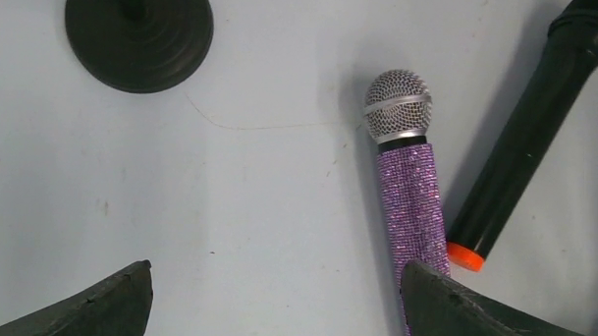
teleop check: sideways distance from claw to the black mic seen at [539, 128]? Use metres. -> right by 0.197 m
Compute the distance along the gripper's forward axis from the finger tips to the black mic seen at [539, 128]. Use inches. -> 6.8 in
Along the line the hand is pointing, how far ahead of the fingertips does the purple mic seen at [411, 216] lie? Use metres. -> 0.113 m
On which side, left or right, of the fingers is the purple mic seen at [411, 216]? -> right
